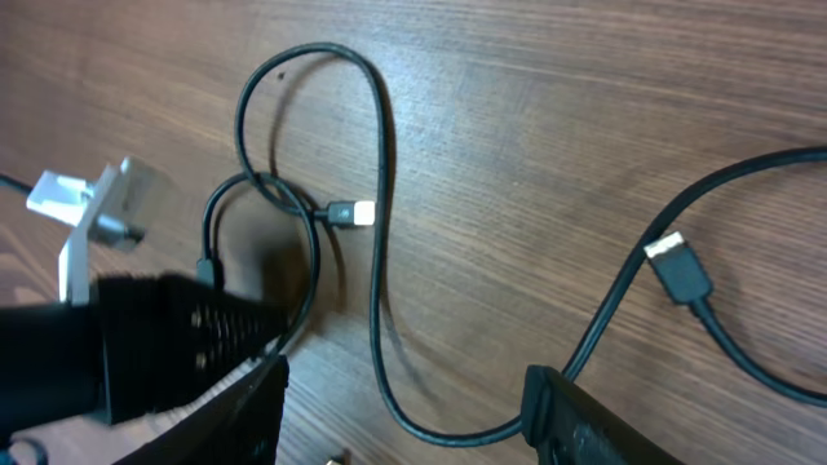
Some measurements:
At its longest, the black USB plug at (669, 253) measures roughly 0.026 metres.
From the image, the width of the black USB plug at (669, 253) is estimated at 0.015 metres.
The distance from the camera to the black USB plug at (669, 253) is 0.155 metres.
